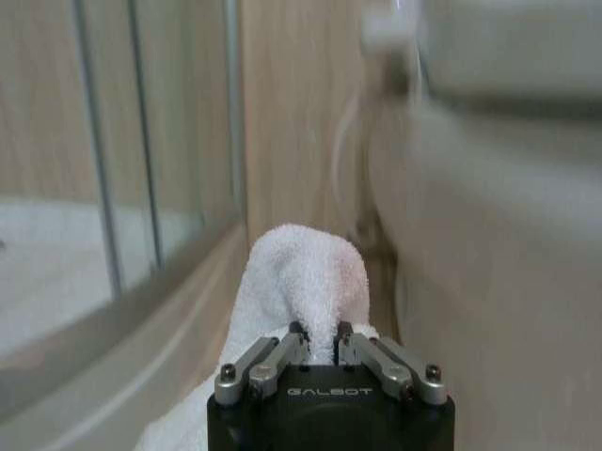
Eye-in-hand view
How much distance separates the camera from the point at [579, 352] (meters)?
About 0.227 meters

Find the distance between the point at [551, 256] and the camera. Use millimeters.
About 215 millimeters

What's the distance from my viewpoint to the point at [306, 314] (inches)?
About 7.3 inches

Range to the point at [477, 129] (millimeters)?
About 259 millimeters

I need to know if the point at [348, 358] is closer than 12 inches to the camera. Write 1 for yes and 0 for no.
1

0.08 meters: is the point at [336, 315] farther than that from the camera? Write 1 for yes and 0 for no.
1

